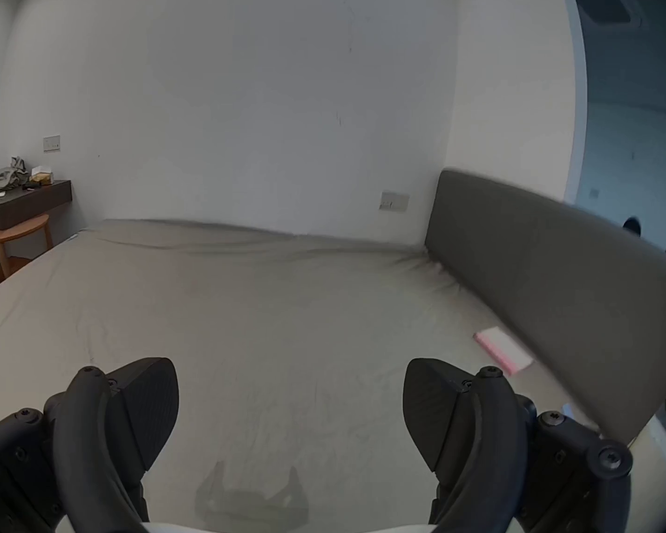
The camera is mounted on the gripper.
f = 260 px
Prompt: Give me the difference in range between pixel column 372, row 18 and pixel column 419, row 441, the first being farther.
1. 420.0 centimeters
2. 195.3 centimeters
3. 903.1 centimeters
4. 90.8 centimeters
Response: 4. 90.8 centimeters

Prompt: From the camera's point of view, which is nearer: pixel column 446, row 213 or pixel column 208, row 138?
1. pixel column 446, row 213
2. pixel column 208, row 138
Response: 2. pixel column 208, row 138

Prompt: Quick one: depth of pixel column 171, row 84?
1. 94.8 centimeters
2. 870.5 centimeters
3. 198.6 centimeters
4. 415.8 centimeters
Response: 1. 94.8 centimeters

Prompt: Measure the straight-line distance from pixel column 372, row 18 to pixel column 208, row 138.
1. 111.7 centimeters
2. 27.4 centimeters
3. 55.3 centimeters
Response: 1. 111.7 centimeters

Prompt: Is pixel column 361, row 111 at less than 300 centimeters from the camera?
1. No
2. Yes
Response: 2. Yes

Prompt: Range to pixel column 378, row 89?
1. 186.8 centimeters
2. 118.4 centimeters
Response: 2. 118.4 centimeters

